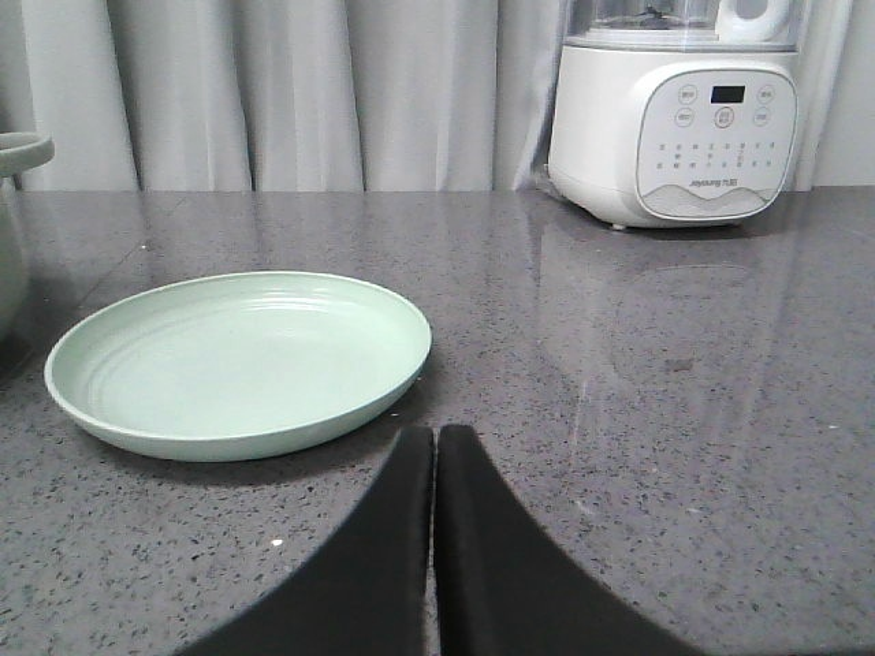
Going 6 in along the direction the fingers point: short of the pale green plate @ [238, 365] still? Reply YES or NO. YES
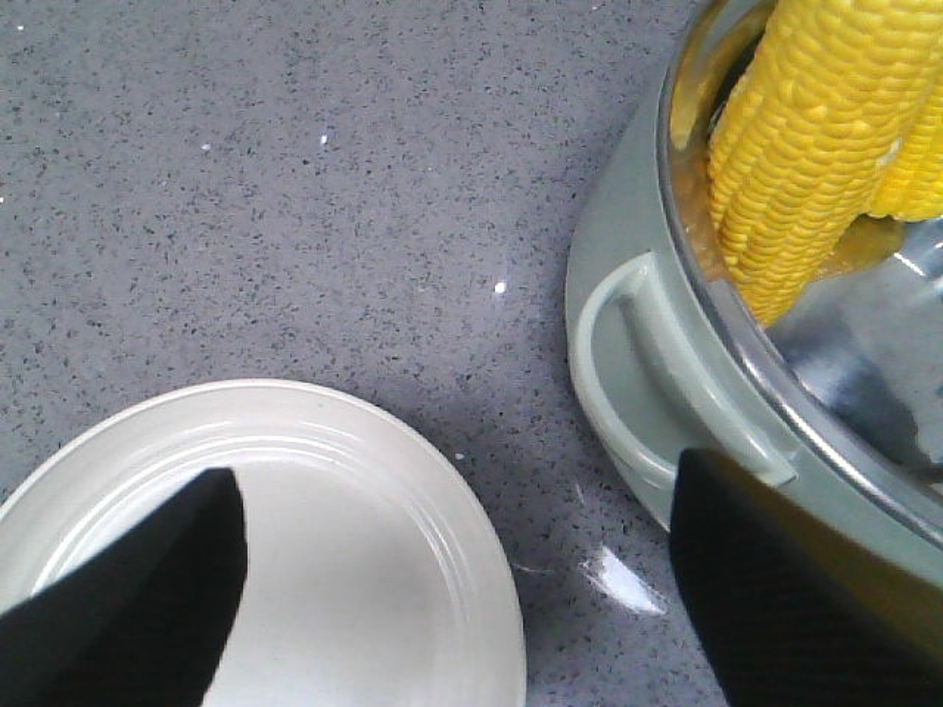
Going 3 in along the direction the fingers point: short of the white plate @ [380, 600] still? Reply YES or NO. YES
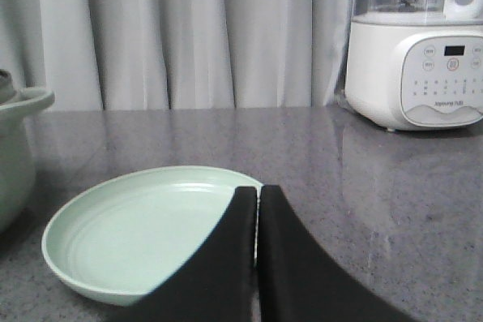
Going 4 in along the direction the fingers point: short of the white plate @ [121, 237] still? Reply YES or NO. YES
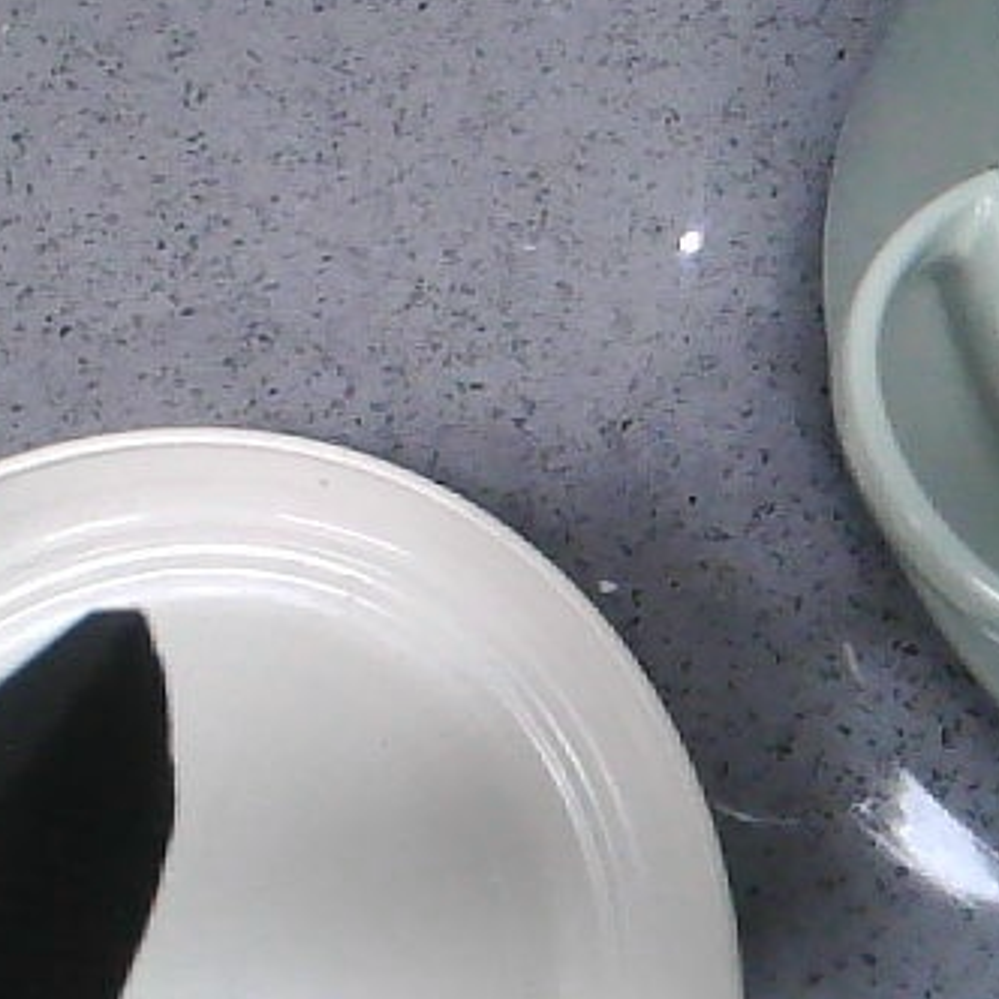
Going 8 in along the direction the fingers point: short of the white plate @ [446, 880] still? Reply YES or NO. NO
